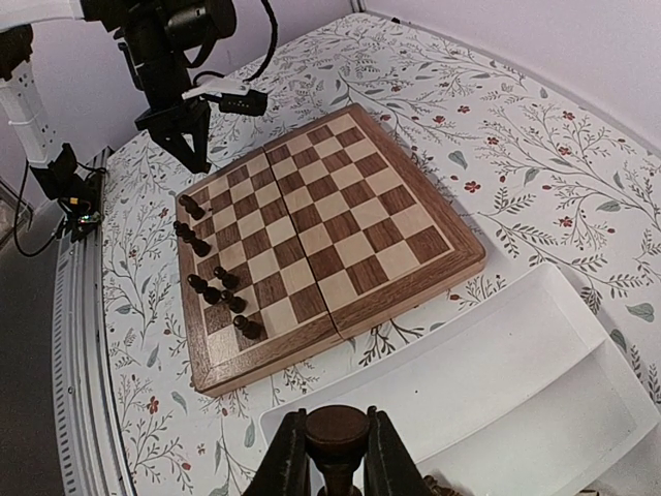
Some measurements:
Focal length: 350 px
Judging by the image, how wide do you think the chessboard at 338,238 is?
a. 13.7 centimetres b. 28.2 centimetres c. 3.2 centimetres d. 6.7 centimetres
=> b.
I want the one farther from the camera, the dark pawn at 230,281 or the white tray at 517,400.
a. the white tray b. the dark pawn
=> b.
